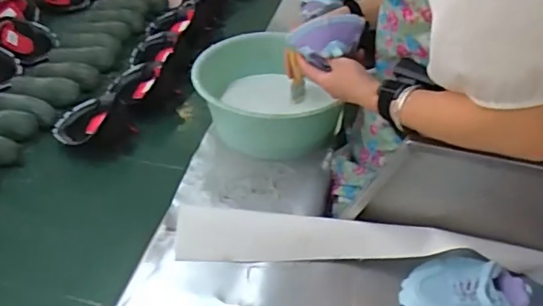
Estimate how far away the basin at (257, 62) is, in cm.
103.3
